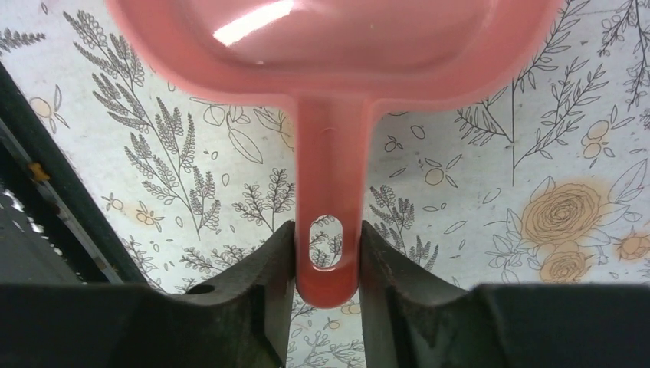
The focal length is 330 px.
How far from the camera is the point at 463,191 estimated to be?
167mm

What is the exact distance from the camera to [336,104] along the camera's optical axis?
10.5 cm

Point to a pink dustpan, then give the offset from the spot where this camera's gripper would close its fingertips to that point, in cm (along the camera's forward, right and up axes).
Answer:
(329,46), offset (-3.8, 0.1, 6.6)

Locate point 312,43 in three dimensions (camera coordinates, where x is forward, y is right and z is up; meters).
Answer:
(0.111, -0.005, 0.049)

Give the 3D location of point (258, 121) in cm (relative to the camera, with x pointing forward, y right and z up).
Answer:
(14.6, -3.1, 2.9)

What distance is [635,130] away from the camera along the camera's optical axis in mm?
154

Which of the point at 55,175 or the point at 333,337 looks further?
the point at 333,337

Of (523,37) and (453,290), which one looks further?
(523,37)

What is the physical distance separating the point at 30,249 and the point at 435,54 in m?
0.221

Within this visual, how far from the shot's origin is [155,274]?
190mm

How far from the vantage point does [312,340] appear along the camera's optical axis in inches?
8.76

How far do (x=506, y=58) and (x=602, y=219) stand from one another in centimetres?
12.7

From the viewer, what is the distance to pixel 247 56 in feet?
0.369

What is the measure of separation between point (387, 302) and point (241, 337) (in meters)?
0.035

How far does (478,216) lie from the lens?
17.5cm

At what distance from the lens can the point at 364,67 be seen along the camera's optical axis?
0.114 meters

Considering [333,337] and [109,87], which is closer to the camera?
[109,87]

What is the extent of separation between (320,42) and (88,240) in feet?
0.566
